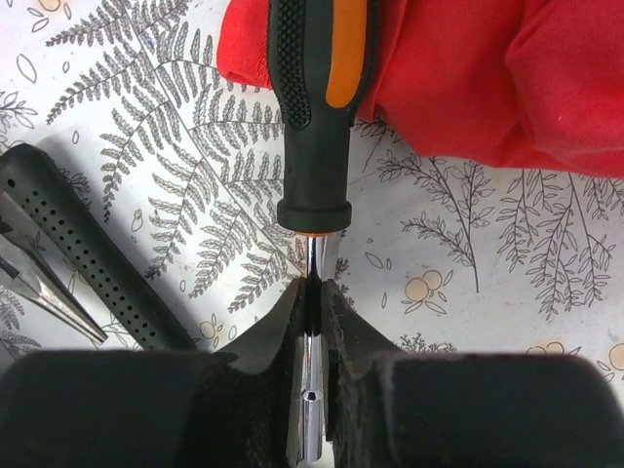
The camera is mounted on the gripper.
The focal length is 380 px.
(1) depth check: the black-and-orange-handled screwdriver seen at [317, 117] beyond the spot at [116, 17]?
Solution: No.
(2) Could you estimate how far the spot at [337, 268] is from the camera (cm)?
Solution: Its depth is about 15.7 centimetres.
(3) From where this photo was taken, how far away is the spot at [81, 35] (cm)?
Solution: Around 13.9 centimetres.
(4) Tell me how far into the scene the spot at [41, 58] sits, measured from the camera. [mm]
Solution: 141 millimetres, roughly.
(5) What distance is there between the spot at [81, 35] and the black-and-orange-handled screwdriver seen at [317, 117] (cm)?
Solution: Just about 10.0 centimetres.
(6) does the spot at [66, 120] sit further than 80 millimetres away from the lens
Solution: Yes.
